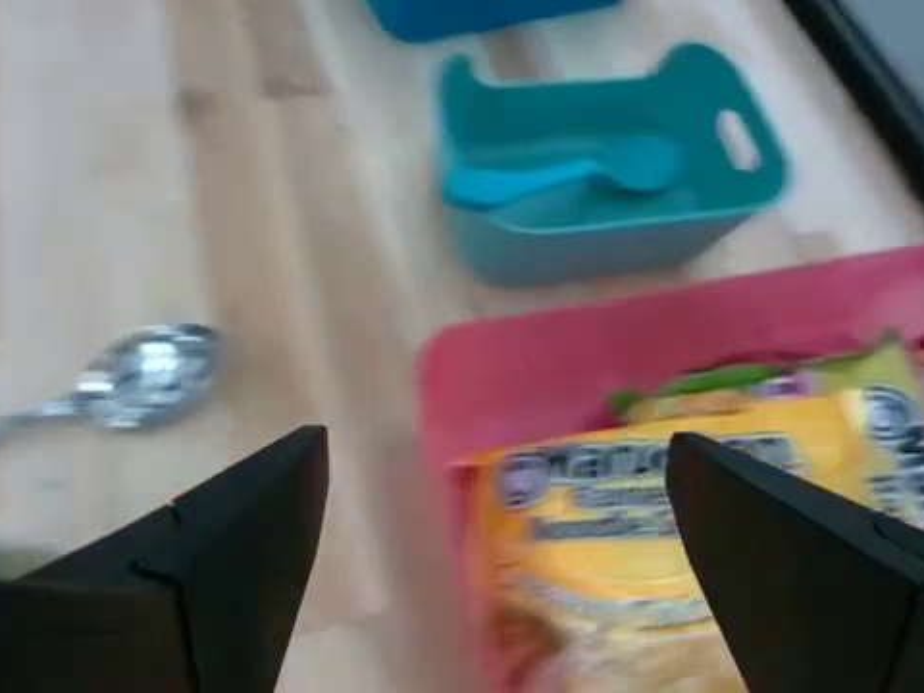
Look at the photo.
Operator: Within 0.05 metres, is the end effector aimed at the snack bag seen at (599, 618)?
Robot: No
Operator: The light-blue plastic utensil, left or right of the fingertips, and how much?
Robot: Right: 0.093 metres
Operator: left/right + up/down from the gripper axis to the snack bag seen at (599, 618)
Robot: Right: 0.037 metres, down: 0.090 metres
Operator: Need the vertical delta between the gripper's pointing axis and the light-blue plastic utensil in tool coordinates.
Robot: Up: 0.031 metres
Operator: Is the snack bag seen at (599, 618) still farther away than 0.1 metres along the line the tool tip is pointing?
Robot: No
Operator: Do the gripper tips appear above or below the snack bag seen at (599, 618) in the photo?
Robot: Above
